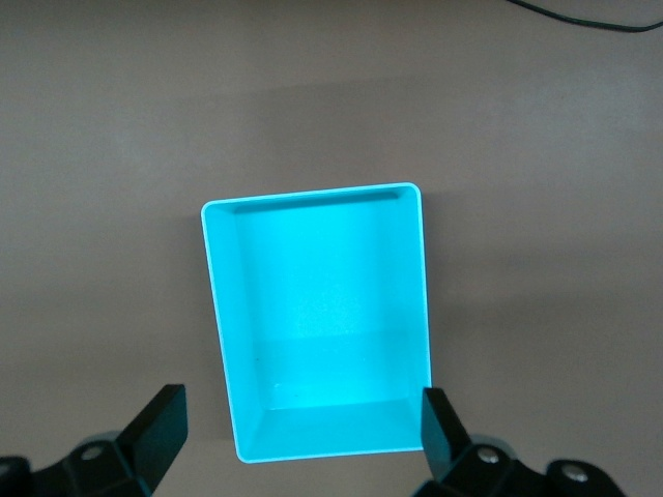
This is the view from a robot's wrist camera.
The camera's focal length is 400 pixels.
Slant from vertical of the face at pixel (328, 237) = 89°
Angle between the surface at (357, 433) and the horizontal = 82°
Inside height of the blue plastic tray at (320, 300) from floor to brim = 9.4 cm
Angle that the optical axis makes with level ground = 82°
